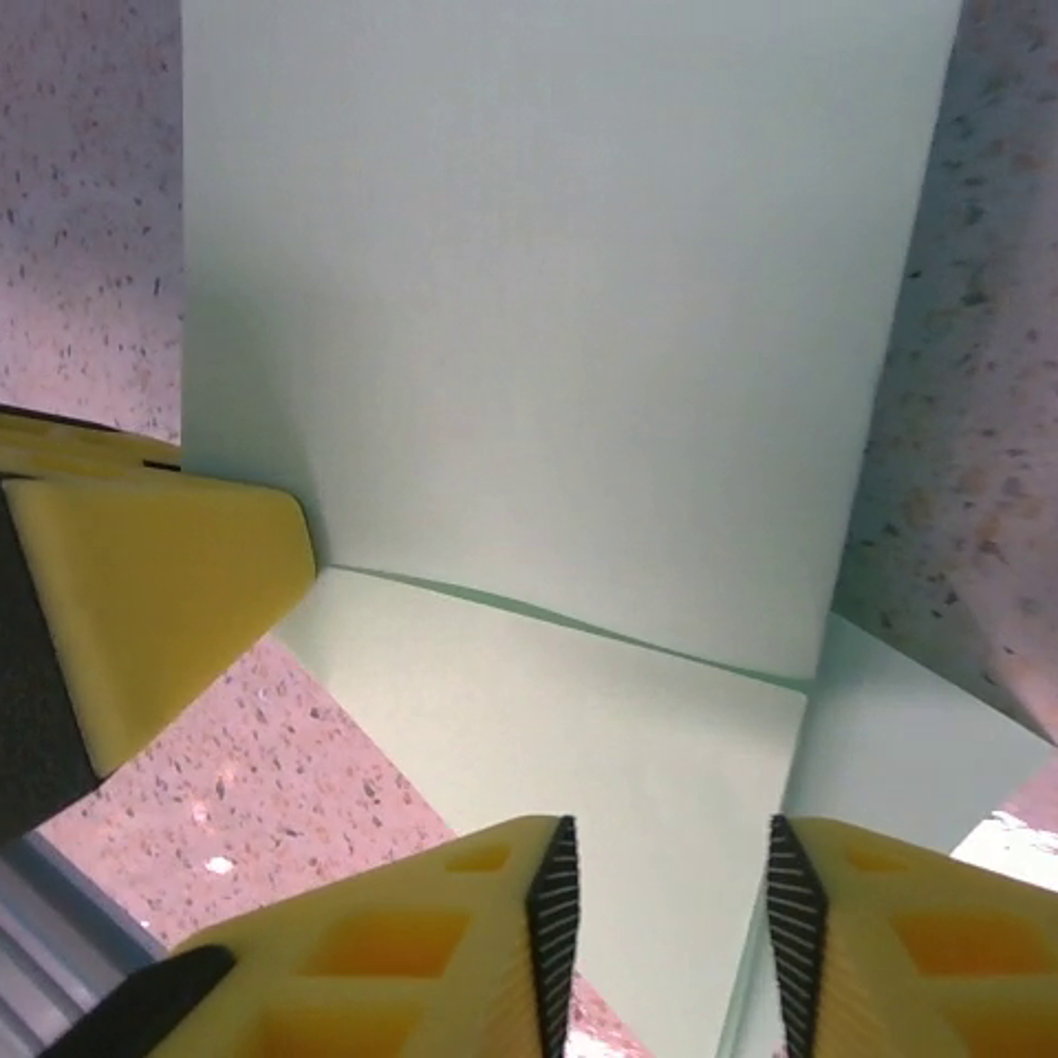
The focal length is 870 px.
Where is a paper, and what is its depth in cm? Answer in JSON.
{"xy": [547, 270], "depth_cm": 11.8}
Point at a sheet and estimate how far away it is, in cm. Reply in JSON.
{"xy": [904, 759], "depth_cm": 13.7}
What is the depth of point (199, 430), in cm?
13.0
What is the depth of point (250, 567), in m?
0.12
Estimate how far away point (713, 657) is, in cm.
13.1
